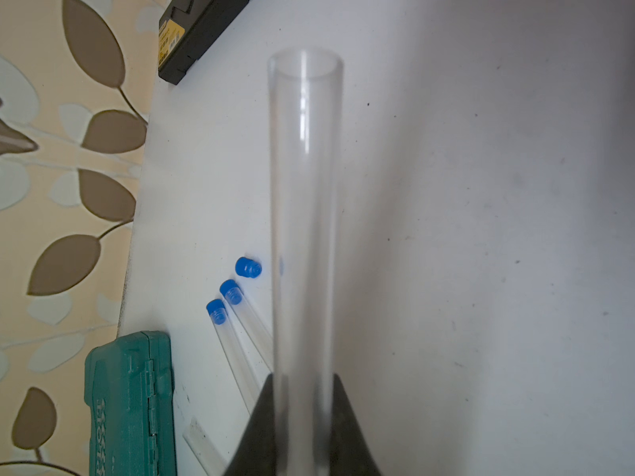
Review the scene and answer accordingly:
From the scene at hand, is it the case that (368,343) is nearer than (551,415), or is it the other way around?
(551,415)

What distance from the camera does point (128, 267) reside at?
448 millimetres

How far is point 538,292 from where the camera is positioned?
0.120m

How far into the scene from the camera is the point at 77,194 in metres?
0.415

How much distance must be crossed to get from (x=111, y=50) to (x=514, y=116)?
1.862 feet

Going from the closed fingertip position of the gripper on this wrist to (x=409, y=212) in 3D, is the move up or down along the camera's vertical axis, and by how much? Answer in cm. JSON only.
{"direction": "up", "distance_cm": 6.4}

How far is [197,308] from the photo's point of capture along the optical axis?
0.295m

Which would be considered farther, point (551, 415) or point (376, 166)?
point (376, 166)

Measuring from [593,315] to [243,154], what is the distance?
260mm

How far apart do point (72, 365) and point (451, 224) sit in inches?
24.73

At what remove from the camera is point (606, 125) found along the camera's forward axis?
0.365ft

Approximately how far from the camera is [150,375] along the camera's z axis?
29.2 centimetres

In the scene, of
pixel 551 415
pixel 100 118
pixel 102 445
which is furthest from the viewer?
pixel 100 118

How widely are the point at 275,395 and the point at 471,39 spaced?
18.0 cm

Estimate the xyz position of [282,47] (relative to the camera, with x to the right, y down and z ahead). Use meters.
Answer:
(-0.032, -0.160, 0.236)

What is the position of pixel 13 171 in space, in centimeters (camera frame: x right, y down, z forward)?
(-43.7, -9.0, 35.8)

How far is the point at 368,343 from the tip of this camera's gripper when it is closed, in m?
0.080

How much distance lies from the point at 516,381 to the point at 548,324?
0.090 ft

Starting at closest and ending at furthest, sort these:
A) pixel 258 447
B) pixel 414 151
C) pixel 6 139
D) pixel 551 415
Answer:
pixel 258 447, pixel 551 415, pixel 414 151, pixel 6 139

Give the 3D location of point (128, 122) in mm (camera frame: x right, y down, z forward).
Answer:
(-333, -190, 450)

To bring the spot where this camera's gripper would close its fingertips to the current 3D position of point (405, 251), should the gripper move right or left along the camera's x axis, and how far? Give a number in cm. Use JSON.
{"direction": "right", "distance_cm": 5.5}

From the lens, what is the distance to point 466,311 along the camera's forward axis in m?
0.136

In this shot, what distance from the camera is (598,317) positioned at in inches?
4.29

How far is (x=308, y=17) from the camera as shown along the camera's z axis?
0.219 metres

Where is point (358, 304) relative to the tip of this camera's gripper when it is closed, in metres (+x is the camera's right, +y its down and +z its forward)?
(0.031, -0.011, 0.077)

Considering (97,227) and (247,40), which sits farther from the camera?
(97,227)

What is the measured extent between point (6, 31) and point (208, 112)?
31.0 cm
